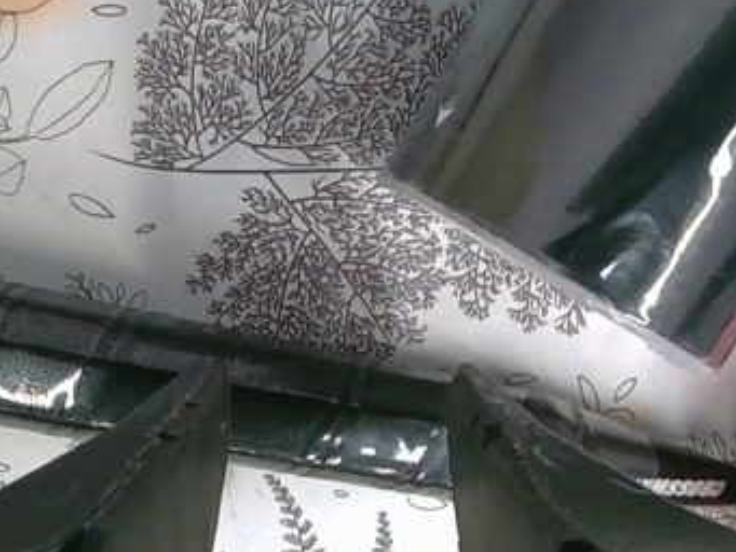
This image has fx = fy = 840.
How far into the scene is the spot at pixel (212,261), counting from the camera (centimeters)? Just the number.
17.0
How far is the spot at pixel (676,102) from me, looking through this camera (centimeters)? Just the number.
12.1
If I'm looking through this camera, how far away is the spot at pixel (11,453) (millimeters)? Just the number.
171
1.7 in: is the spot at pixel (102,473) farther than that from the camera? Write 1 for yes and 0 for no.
1
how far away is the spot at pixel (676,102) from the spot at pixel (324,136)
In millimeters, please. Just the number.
71
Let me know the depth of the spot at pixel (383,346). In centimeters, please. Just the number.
18.2
